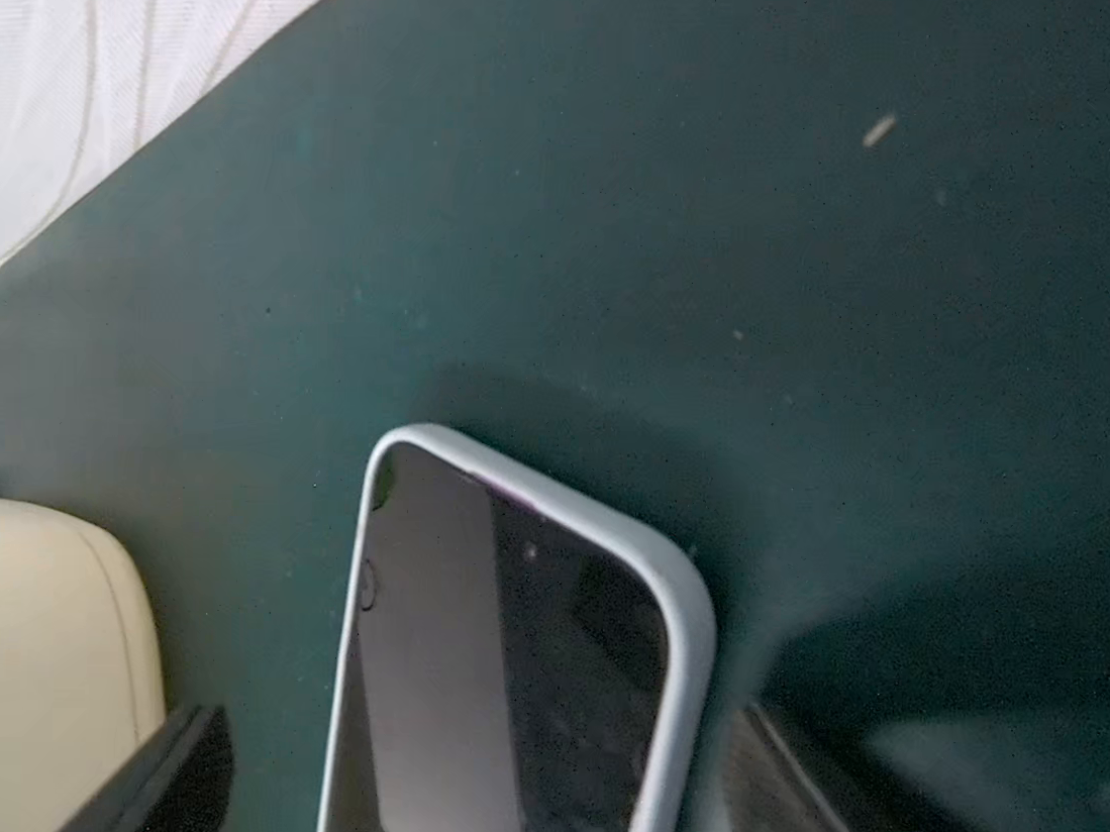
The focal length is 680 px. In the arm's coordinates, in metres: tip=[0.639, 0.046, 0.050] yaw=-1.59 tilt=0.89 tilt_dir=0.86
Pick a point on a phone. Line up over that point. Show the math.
Phone: pixel (525, 633)
Going straight down, the gripper lands at: (565, 700)
Offset right in the picture: about -0.008 m
Offset up in the picture: about 0.008 m
Picture right, in the arm's axes = (cos(yaw), sin(yaw)) = (cos(-1.59), sin(-1.59)) = (-0.019, -1.000)
Picture up, in the arm's axes = (-sin(yaw), cos(yaw)) = (1.000, -0.019)
Move = offset right * picture right + offset up * picture up = -0.008 * (-0.019, -1.000) + 0.008 * (1.000, -0.019) = (0.008, 0.008) m
Target = tip + move = (0.639, 0.046) + (0.008, 0.008) = (0.647, 0.054) m
Distance to move = sqrt(0.008^2 + 0.008^2) = 0.011 m
Lined up before moving (within 0.02 m)? 0.011 < 0.02, so yes
